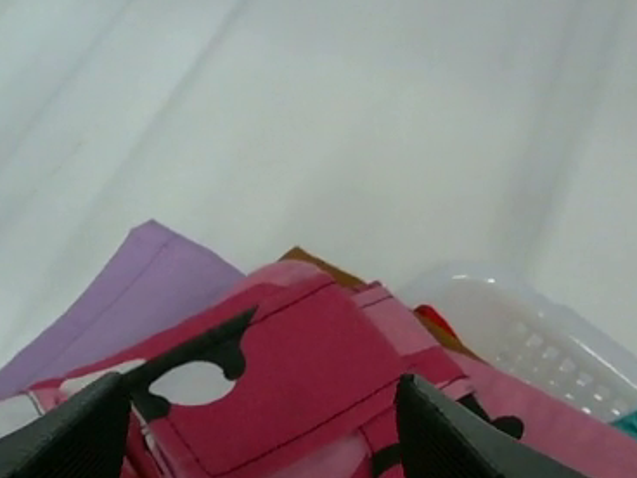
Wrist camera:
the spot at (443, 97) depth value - 591 millimetres
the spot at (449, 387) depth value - 261 millimetres
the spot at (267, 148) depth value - 578 millimetres
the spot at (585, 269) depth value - 487 millimetres
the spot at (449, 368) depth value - 268 millimetres
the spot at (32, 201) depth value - 571 millimetres
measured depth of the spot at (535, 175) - 538 millimetres
